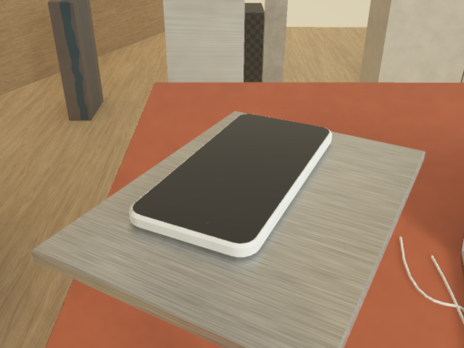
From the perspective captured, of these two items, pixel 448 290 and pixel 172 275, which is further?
pixel 448 290

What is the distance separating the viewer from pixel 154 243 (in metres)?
0.23

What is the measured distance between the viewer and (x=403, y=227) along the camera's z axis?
2.104ft

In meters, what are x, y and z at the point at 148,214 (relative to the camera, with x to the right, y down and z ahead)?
(-0.043, 0.021, 0.241)

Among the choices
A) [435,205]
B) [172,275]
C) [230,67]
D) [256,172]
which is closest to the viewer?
[172,275]

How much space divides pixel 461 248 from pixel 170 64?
4.468 ft

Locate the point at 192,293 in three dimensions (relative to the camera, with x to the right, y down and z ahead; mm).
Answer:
(-17, 52, 204)

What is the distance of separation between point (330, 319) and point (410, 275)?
0.40 meters

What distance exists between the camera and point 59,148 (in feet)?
7.51

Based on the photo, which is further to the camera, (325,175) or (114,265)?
(325,175)

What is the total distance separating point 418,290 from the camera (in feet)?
1.75

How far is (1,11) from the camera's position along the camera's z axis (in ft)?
9.25

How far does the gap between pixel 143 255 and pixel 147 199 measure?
3.8cm

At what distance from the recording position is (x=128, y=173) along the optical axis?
767 mm

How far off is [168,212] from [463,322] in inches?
15.55

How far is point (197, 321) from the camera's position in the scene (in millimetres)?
190

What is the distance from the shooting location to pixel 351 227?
0.807 ft
